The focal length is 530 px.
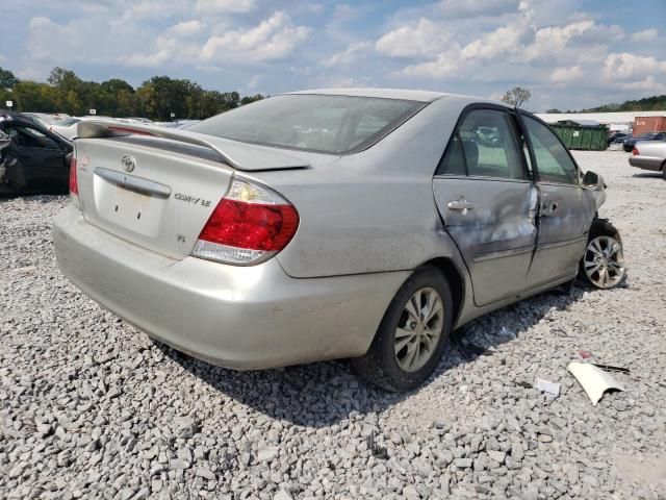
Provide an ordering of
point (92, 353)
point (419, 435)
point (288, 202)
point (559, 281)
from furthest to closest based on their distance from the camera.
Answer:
point (559, 281) > point (92, 353) > point (419, 435) > point (288, 202)

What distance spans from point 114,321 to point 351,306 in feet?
6.22

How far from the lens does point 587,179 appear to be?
14.4 ft

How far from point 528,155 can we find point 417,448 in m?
2.22

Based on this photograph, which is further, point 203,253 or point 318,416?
point 318,416

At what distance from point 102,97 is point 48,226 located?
74959mm

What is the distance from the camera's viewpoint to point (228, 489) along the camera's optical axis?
2.11 metres

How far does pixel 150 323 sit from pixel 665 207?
11248 millimetres

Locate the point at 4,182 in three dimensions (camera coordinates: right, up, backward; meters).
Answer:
(-5.20, 1.06, -8.35)

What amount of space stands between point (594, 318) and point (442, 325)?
1.89 metres

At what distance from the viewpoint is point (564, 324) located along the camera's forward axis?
13.2ft

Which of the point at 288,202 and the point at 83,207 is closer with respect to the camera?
the point at 288,202

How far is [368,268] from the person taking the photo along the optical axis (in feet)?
7.84

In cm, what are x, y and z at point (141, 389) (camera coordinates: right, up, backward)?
(-99, -72, -273)

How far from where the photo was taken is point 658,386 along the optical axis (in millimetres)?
3152

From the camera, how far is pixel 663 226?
27.7 feet

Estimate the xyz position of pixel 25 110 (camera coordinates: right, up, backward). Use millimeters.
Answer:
(-37371, 16883, -64125)

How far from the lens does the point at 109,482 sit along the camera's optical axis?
207cm

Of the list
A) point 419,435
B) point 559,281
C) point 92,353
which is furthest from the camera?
point 559,281

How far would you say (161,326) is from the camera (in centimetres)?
227

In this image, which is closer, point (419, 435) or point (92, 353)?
point (419, 435)

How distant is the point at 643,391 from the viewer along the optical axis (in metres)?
3.10

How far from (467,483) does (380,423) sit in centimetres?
51
